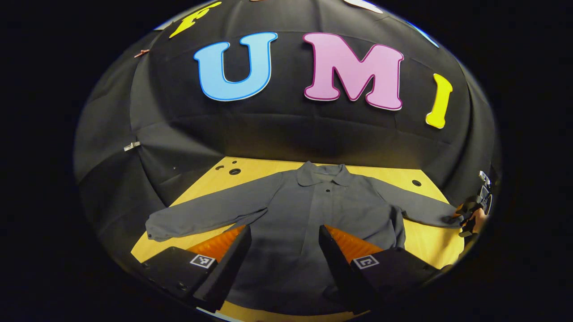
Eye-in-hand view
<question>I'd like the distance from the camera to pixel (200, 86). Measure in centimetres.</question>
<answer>42</answer>
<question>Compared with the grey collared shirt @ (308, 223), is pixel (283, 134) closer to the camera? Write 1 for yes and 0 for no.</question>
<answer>0</answer>
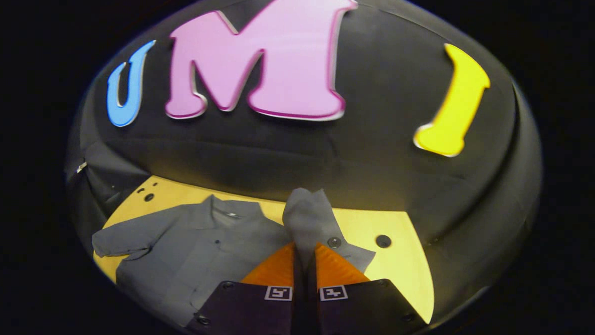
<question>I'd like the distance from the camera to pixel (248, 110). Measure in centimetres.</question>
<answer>29</answer>
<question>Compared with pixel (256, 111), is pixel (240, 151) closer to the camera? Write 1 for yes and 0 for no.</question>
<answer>0</answer>
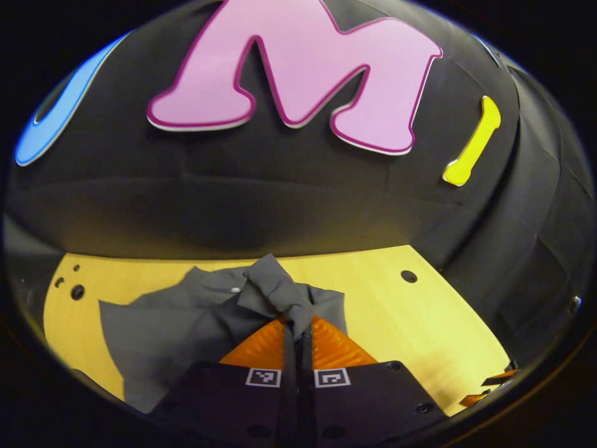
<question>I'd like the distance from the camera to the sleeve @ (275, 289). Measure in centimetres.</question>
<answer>15</answer>
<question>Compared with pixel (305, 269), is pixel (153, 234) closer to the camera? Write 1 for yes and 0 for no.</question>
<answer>1</answer>
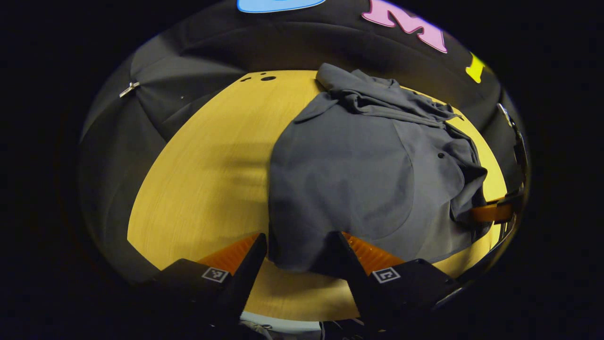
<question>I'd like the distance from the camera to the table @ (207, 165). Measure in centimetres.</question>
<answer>20</answer>
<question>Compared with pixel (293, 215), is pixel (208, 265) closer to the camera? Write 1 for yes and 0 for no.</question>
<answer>1</answer>
